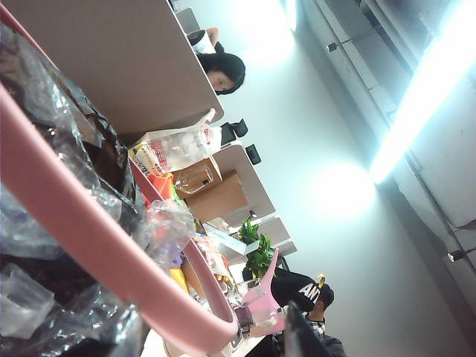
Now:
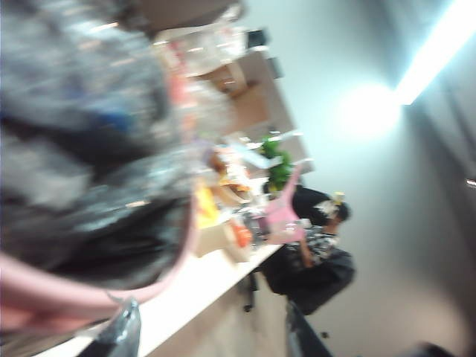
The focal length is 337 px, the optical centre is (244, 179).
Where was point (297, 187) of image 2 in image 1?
[278, 271]
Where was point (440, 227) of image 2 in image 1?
[430, 305]
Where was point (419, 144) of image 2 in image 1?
[396, 221]
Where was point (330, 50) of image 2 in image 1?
[304, 136]
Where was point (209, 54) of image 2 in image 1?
[188, 152]
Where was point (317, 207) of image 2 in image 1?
[301, 291]
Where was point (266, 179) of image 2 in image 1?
[245, 265]
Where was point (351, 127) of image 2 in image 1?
[330, 206]
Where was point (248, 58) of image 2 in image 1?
[224, 151]
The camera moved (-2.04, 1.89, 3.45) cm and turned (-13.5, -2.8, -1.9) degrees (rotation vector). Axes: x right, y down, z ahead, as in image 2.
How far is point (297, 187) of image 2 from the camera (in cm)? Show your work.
Match in image 1: (278, 271)
Lens distortion: small
With the camera's turn undone = (278, 271) rotated by (13.5, 2.8, 1.9) degrees = (292, 191)
Parallax in x = 292 - 297 = -5 px, too small to triangulate
Estimated depth ≈ 205.6 cm
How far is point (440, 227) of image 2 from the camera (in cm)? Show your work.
Match in image 1: (430, 305)
Lens distortion: small
With the camera's turn undone = (430, 305) rotated by (13.5, 2.8, 1.9) degrees = (437, 229)
Parallax in x = 437 - 440 = -3 px, too small to triangulate
Estimated depth ≈ 463.5 cm
